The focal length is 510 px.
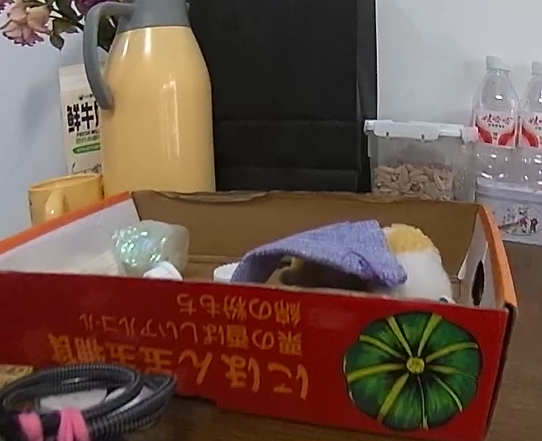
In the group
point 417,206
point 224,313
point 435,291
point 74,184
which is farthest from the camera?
point 74,184

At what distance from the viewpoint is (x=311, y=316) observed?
0.21 metres

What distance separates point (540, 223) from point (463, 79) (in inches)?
9.44

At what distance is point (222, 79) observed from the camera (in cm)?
69.0

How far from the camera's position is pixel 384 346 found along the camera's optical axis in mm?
206

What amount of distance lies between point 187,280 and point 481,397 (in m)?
0.14

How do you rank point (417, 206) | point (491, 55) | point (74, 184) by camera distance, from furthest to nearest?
point (491, 55) → point (74, 184) → point (417, 206)

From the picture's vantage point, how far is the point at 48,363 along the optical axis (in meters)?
0.28

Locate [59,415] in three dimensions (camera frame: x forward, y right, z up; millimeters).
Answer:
(169, -80, -67)

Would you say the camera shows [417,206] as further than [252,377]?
Yes

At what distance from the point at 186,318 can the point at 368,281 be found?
0.321ft

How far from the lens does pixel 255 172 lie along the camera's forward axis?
68.9 centimetres

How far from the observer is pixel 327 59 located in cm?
61.9

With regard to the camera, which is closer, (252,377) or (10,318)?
(252,377)

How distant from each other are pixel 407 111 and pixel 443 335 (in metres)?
0.56

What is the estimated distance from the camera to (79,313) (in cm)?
25.6

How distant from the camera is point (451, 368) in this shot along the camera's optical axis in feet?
0.65

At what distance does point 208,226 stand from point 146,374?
0.25 metres

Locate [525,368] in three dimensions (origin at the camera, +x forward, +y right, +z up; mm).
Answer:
(274, 154, -83)

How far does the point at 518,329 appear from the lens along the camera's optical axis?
32.5 cm

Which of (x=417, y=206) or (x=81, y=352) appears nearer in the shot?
(x=81, y=352)

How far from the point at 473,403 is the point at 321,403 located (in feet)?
0.23

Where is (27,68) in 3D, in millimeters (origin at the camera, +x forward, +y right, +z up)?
(944, -493, 337)
